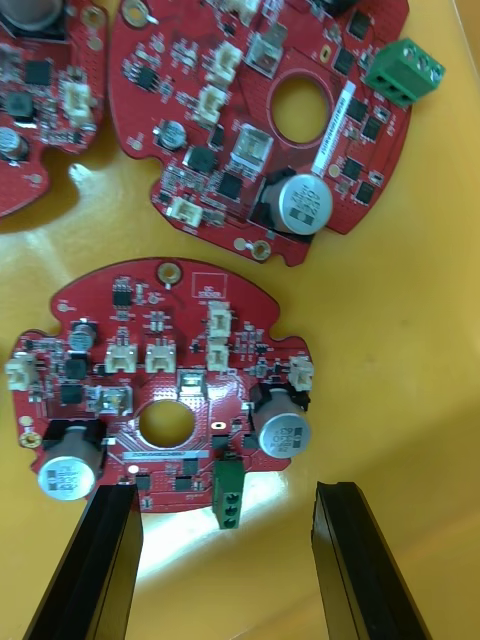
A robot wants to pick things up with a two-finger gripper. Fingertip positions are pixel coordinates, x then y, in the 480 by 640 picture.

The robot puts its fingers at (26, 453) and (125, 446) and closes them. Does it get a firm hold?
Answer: Yes

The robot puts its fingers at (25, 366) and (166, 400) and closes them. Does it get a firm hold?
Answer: No

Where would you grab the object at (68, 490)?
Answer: [[5, 430], [137, 467]]

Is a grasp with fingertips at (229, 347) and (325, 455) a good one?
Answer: Yes

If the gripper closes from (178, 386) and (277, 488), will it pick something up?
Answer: No

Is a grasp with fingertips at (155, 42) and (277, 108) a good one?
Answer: Yes

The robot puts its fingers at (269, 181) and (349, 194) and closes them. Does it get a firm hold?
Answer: No

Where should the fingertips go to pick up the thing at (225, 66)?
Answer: [[164, 61], [262, 114]]

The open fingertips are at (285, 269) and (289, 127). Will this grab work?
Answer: Yes

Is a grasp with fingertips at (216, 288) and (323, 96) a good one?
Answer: Yes

